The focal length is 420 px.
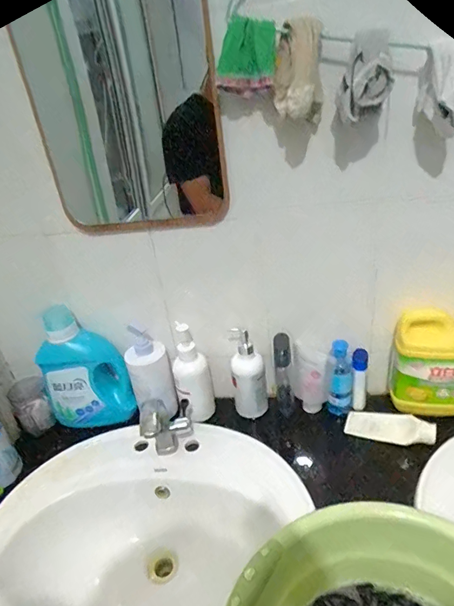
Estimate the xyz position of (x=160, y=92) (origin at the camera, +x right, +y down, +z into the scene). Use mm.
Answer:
(-293, -930, 1836)

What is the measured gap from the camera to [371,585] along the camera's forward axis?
533 mm

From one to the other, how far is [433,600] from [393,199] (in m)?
0.555

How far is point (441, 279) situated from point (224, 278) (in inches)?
15.57

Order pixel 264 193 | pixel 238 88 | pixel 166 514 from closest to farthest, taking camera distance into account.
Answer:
pixel 238 88
pixel 264 193
pixel 166 514

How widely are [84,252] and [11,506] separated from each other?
0.466 meters

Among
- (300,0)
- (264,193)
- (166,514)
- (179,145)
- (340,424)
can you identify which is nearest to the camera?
(300,0)

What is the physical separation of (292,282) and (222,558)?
1.702ft

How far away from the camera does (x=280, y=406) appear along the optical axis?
0.863m

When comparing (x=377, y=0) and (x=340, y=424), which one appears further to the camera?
(x=340, y=424)

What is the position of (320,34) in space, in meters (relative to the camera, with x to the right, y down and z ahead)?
(0.120, -0.344, 0.534)

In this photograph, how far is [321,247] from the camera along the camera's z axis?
751 millimetres

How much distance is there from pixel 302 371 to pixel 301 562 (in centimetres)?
38.8

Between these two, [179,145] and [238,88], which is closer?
[238,88]

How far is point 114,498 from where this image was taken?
0.756m

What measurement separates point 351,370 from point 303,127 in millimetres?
447

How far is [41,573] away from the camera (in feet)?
2.253

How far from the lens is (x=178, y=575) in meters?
0.741

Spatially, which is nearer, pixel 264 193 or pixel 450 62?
pixel 450 62

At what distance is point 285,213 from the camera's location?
2.381ft

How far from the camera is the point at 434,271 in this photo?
72.7 centimetres

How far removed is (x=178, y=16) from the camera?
2.060 metres

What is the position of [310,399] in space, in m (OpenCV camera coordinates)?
(0.170, 0.196, 0.844)
